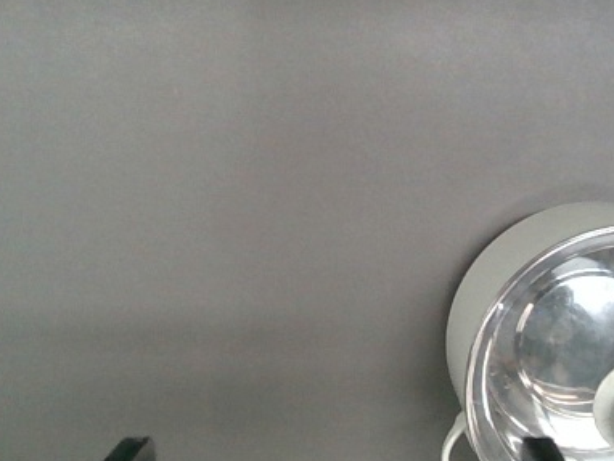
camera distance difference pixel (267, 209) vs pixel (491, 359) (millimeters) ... 122
